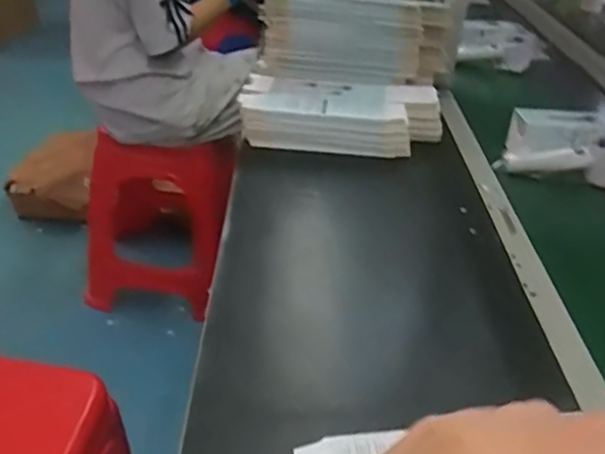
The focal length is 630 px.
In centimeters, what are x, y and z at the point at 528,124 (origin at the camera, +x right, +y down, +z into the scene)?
(30.3, -13.7, 83.2)

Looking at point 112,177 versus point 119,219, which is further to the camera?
point 119,219

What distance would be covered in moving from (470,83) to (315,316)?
61.7 cm

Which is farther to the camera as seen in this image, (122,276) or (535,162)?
(122,276)

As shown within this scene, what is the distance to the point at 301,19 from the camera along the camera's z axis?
0.87 meters

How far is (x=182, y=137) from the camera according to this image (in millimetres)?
1344

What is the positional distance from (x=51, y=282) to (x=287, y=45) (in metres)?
1.00

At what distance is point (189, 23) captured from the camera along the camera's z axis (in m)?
1.20

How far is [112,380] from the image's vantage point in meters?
1.53

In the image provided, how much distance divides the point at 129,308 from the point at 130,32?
0.65 meters

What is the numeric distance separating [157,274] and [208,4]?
646mm

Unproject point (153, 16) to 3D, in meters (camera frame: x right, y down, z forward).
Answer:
(-0.275, -0.389, 1.169)

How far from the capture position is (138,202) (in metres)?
1.73

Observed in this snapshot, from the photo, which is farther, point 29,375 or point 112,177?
point 112,177

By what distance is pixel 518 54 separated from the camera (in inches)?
44.96

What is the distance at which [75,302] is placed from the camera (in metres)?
1.55

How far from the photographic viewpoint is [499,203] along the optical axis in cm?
74.2

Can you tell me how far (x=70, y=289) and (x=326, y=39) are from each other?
1.01m

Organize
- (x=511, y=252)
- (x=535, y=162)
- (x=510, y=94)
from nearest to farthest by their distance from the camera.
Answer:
(x=511, y=252)
(x=535, y=162)
(x=510, y=94)

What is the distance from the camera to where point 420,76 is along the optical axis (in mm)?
919

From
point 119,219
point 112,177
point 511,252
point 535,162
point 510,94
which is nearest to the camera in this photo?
point 511,252

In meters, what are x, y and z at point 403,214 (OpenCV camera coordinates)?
(0.125, -0.015, 0.770)

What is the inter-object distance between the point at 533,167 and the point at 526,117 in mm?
80
